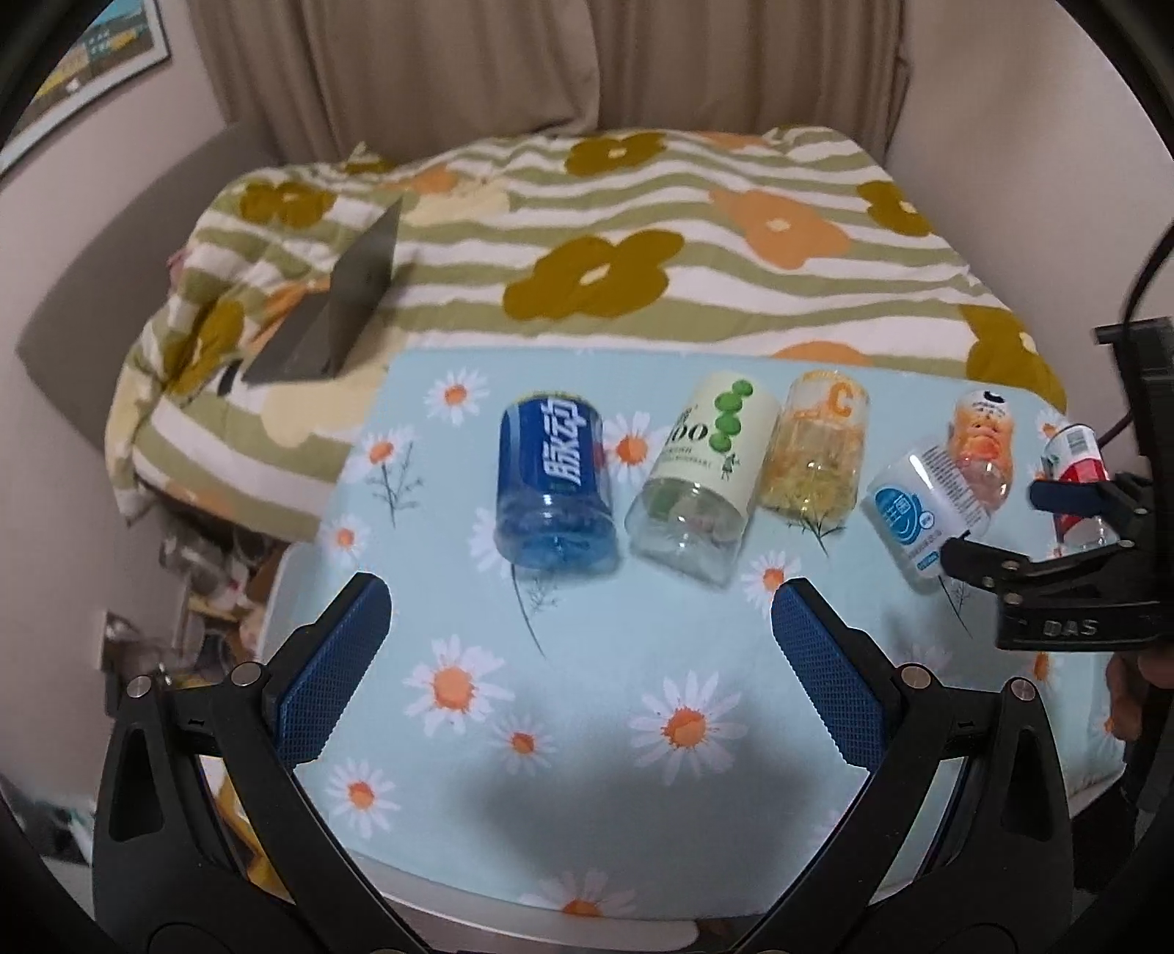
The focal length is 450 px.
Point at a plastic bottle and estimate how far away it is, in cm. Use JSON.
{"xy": [687, 521], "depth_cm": 22.5}
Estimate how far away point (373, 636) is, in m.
0.095
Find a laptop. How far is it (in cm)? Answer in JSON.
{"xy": [312, 346], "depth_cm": 68.8}
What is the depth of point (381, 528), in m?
0.290
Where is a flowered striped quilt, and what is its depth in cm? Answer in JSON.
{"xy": [780, 243], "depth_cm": 73.3}
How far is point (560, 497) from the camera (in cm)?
22.6
